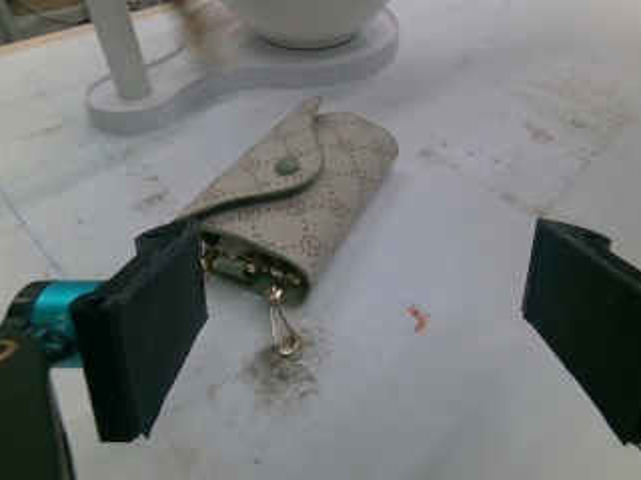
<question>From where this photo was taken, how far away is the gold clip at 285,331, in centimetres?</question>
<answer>approximately 17 centimetres</answer>
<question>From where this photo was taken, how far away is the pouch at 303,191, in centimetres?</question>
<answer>approximately 18 centimetres</answer>
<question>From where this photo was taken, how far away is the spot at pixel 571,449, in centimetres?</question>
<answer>approximately 14 centimetres</answer>
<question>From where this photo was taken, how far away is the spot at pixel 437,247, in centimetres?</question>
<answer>approximately 20 centimetres</answer>
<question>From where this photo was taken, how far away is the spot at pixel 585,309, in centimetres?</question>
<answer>approximately 8 centimetres</answer>
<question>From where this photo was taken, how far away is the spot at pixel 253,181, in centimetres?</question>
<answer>approximately 18 centimetres</answer>
